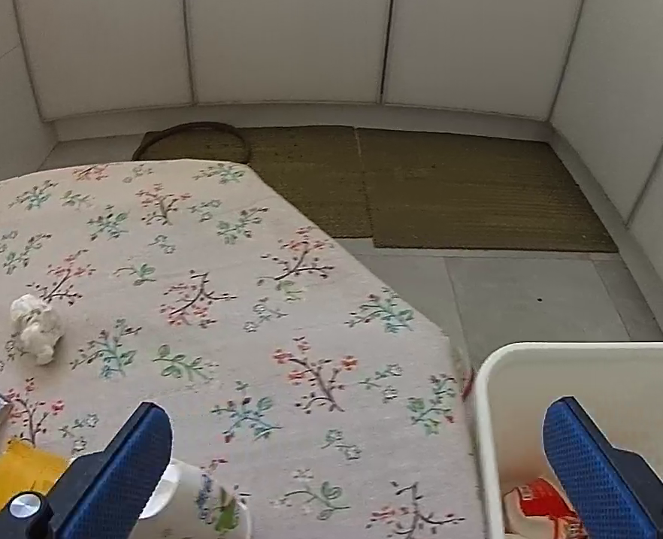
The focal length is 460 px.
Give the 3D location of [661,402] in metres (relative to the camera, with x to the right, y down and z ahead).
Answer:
(0.288, 0.116, 0.318)

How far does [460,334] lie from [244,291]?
395 mm

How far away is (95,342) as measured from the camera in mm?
297

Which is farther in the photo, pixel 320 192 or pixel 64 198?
pixel 320 192

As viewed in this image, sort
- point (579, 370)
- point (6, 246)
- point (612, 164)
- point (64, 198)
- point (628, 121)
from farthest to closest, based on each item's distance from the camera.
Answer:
point (612, 164), point (628, 121), point (64, 198), point (6, 246), point (579, 370)

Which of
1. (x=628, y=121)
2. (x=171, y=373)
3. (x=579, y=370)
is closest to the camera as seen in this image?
(x=171, y=373)

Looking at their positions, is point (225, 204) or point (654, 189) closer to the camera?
point (225, 204)

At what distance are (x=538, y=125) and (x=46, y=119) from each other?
1.169 metres

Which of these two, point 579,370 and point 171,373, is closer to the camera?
point 171,373

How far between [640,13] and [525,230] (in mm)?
467

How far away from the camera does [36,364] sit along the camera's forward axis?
0.282 m

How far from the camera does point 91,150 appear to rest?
0.960 metres

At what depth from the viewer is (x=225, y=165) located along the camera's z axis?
450 millimetres

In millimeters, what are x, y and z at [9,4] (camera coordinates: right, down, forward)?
(-686, -555, 678)

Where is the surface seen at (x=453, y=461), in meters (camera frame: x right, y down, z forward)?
(0.071, 0.113, 0.249)

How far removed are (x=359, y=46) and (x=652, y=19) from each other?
1.837 ft

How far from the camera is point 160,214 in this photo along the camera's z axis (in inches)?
15.13

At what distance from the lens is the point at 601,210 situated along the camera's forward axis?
831 mm

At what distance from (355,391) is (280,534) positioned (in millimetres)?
102

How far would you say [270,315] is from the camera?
12.77 inches

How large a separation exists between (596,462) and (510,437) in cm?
32.7

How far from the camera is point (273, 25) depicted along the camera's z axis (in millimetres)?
808

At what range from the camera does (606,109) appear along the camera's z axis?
2.392ft
